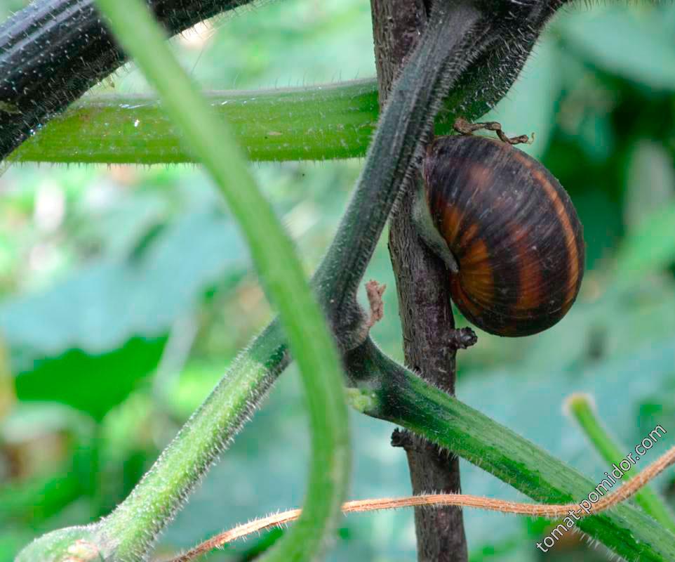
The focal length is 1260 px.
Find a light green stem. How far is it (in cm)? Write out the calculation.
Position in the image: (243, 110)
Opposite edges: (8, 159), (478, 114)
Size in pixels = √((478 - 8)² + (159 - 114)²) = 472 px
Actual size ≈ 7.6 cm
Distance from the camera = focal length × actual size / size in pixels = 1260 × 7.6 / 472 = 20.3 cm
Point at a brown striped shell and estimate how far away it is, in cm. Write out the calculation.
Position in the image: (504, 233)
Opposite edges: (457, 135), (546, 327)
Size in pixels = √((546 - 457)² + (327 - 135)²) = 212 px
Actual size ≈ 3.2 cm
Distance from the camera = focal length × actual size / size in pixels = 1260 × 3.2 / 212 = 19.0 cm
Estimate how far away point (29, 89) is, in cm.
18.2
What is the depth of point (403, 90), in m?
0.175
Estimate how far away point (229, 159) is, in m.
0.133
